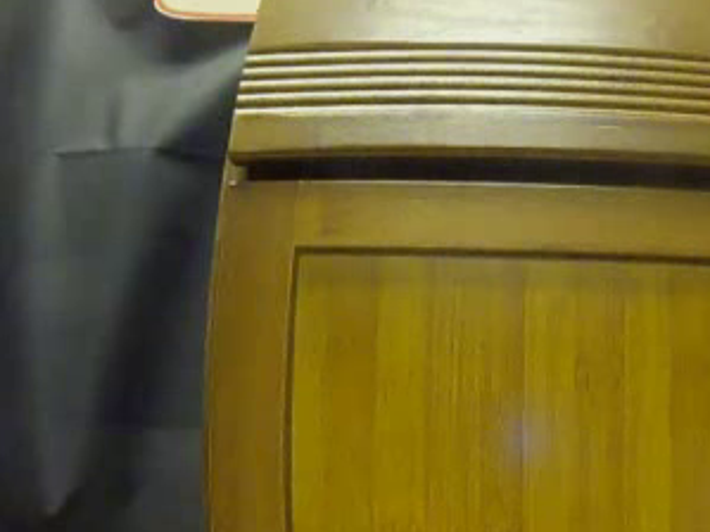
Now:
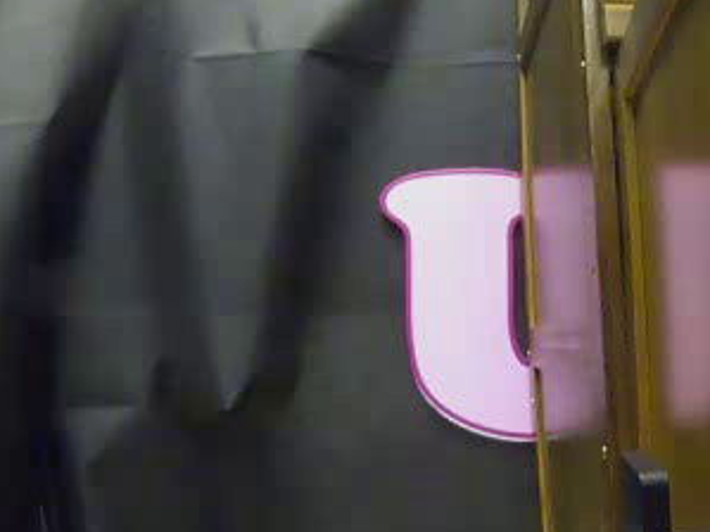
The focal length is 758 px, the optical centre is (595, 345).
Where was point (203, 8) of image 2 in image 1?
[69, 101]
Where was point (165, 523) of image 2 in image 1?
out of view
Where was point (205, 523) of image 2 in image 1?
out of view
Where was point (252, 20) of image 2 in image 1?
[114, 114]
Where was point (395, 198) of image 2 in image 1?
hidden
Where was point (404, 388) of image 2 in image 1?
hidden
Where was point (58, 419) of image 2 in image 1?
out of view
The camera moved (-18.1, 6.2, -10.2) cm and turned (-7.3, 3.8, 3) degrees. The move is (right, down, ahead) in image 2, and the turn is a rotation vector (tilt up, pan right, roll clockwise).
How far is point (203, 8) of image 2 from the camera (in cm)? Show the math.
Same point in image 1: (69, 101)
Lens distortion: too large to triangulate
Depth ≈ 60.1 cm
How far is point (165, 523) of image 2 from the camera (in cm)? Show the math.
Same point in image 1: out of view, so can't triangulate
Depth ≈ 55.0 cm
